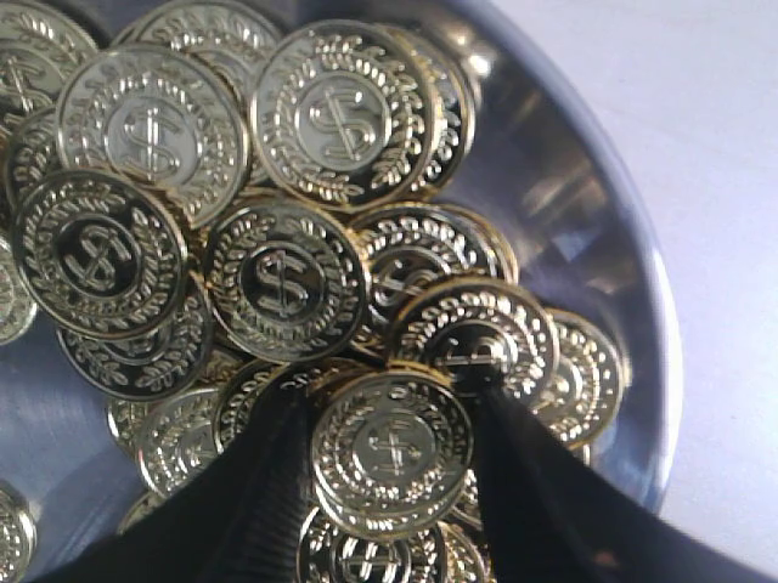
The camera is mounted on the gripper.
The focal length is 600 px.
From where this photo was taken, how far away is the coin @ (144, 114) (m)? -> about 0.106 m
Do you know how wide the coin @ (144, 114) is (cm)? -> about 3.3 cm
